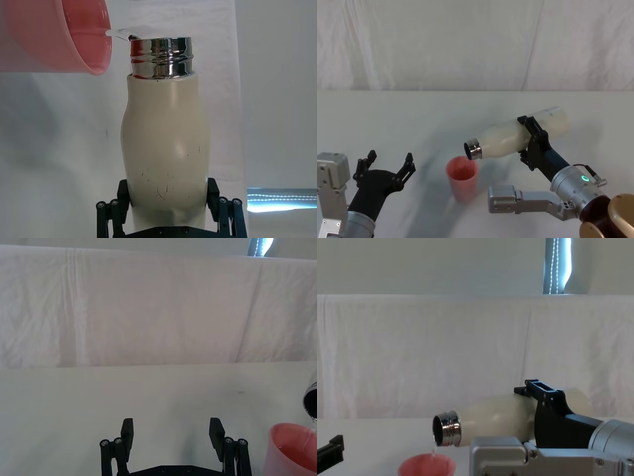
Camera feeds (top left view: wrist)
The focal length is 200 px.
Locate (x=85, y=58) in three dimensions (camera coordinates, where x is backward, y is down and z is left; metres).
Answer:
(-0.144, -0.047, 0.056)

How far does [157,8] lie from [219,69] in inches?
10.52

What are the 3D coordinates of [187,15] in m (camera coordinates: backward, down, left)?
(-0.580, -0.317, -0.080)

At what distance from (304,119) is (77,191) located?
0.746m

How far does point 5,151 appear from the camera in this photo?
148 mm

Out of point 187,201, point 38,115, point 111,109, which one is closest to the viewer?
point 187,201

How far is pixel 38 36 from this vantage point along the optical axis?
9.9 centimetres

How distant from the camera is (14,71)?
13.6 cm

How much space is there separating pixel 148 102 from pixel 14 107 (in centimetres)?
12.0

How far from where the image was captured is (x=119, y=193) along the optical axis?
0.156m

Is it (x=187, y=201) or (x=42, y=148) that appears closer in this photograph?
(x=187, y=201)

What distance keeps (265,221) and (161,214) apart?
776 millimetres

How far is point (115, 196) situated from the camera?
0.378 metres

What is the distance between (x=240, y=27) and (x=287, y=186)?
59.8cm

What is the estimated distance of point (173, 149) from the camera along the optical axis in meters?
0.122

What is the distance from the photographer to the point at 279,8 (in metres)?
0.603

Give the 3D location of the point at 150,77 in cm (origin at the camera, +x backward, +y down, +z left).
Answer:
(-11.3, -2.6, 0.6)

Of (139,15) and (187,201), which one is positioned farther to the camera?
(139,15)

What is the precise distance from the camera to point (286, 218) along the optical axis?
0.730m

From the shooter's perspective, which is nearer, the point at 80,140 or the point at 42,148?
the point at 42,148

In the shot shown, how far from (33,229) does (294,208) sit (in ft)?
2.825

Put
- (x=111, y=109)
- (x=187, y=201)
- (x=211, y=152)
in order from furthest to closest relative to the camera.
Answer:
(x=211, y=152) > (x=111, y=109) > (x=187, y=201)

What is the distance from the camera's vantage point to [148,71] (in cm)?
11.3
